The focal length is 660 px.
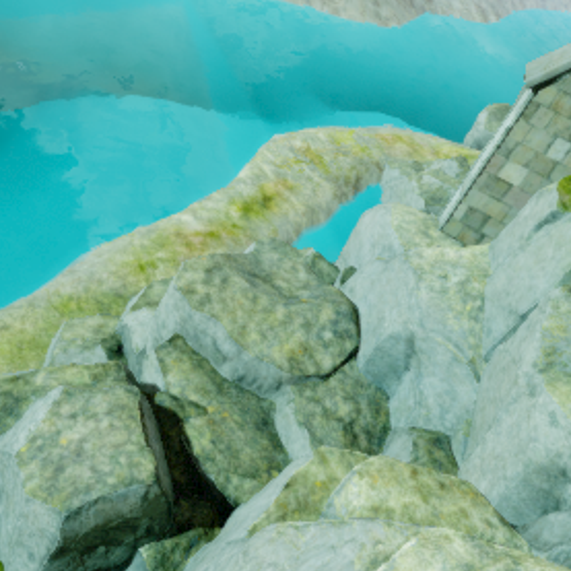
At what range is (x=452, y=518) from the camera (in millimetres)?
7095

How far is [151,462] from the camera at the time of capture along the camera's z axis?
8680mm

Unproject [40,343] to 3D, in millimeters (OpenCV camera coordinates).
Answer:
(-5238, 1095, 14474)

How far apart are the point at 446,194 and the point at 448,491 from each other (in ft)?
51.5

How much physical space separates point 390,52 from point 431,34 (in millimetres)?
5362

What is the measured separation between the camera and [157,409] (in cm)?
1022

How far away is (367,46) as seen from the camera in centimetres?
3519

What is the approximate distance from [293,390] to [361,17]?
29707 mm

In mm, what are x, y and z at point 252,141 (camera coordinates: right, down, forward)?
(-1267, -5575, 24501)

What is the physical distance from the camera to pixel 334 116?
2815 cm

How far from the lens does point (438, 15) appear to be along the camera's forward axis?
41.0 m

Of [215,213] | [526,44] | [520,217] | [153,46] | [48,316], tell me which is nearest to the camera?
[520,217]

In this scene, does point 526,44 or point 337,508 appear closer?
point 337,508

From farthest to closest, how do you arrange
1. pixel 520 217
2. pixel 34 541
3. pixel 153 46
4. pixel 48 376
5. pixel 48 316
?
1. pixel 153 46
2. pixel 48 316
3. pixel 520 217
4. pixel 48 376
5. pixel 34 541

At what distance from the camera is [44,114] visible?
23207mm

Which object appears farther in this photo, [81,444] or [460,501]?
[81,444]

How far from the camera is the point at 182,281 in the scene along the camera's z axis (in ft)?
36.6

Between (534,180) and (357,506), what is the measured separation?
7.81 m

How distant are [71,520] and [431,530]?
14.7 feet

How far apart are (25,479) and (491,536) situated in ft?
17.3

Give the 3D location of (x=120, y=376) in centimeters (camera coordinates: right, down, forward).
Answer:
(-237, 119, 987)

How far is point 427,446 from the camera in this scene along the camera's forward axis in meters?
10.6

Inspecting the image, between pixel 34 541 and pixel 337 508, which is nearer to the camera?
pixel 337 508
